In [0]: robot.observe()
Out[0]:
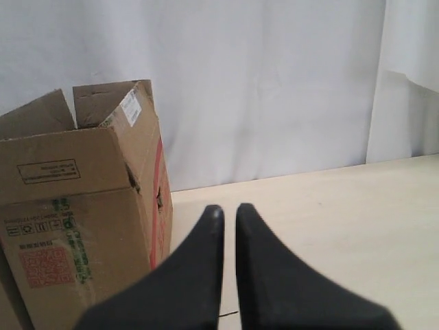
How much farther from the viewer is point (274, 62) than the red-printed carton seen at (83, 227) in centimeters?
28.2
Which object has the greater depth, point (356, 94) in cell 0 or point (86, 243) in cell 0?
point (356, 94) in cell 0
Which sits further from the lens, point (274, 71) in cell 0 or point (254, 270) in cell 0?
point (274, 71) in cell 0
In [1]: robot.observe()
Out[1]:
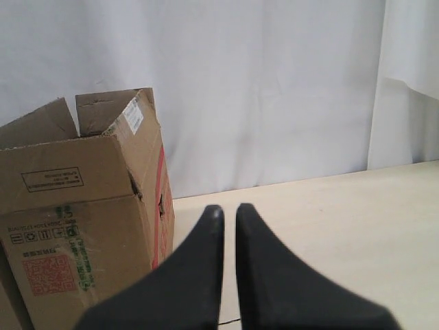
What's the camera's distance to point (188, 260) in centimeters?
7.8
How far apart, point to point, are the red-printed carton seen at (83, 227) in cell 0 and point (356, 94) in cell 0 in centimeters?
54.4
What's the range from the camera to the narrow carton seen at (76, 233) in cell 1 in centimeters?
33.0
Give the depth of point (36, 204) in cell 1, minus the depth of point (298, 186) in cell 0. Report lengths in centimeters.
-34.0
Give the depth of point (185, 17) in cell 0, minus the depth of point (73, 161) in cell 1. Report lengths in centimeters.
26.7
